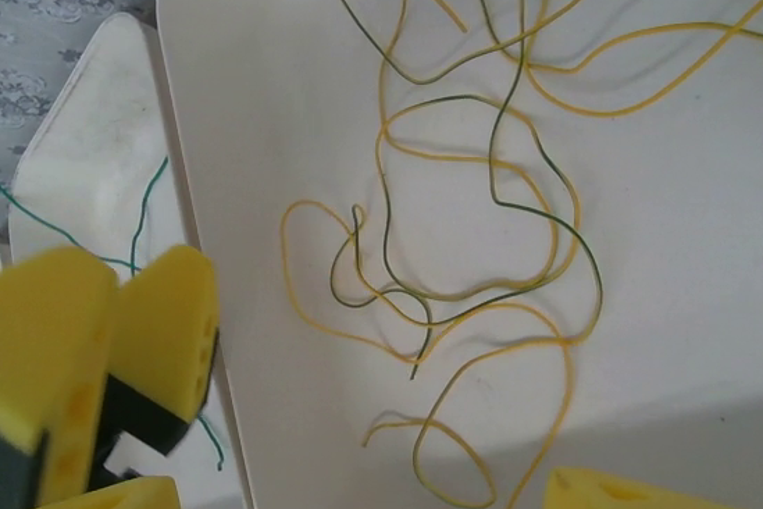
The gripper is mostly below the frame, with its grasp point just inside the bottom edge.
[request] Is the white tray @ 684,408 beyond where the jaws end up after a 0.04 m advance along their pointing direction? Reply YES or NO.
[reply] YES
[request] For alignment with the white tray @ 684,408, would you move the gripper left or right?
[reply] right
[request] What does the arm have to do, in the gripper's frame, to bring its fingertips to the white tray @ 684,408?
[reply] right 0.116 m, down 0.047 m, forward 0.085 m
